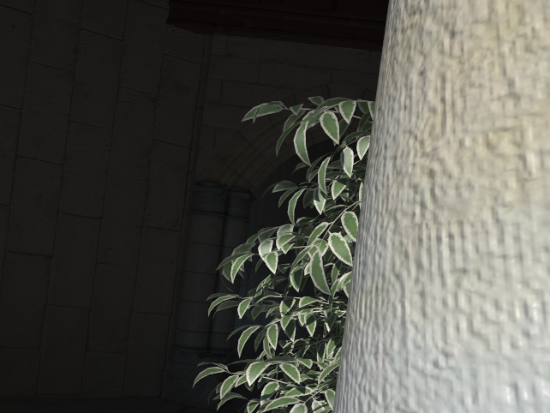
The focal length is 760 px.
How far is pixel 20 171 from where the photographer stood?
18.3ft

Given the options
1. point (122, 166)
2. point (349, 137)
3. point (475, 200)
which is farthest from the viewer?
point (122, 166)

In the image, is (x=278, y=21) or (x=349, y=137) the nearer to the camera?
(x=349, y=137)

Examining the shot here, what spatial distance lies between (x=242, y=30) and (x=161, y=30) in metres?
0.63

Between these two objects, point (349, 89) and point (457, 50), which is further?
point (349, 89)

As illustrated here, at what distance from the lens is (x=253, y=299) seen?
155cm

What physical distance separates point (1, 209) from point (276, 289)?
23.0 ft

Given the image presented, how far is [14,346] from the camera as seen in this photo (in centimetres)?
553

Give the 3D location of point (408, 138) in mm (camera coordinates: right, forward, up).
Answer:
(41, 234, 21)

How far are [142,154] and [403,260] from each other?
5.93 m

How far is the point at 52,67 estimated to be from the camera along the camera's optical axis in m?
5.69

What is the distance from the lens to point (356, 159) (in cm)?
1085

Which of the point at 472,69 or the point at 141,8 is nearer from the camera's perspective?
the point at 472,69

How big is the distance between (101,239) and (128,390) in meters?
1.21

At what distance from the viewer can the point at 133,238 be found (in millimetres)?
6000

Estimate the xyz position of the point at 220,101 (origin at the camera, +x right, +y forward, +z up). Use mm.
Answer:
(-422, 6147, 818)

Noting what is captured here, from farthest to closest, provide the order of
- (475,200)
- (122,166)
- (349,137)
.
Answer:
(122,166) → (349,137) → (475,200)

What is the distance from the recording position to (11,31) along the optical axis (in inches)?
219

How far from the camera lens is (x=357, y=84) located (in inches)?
235

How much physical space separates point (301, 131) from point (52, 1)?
4.93m

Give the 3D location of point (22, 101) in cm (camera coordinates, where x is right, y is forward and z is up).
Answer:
(-176, 558, 72)

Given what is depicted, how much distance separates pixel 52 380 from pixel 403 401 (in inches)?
230

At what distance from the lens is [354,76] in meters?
5.98
